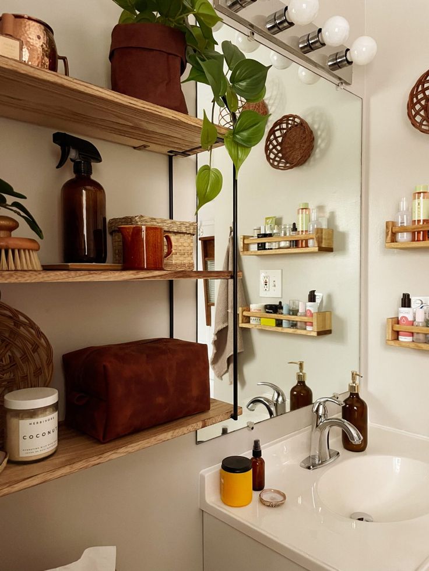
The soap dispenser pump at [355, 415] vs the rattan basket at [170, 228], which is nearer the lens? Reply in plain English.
The rattan basket is the nearer one.
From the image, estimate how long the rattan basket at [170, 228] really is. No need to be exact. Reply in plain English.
16 cm.
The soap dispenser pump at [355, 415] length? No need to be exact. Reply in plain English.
About 21 cm, I think.
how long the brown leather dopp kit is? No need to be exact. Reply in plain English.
24 cm, roughly.
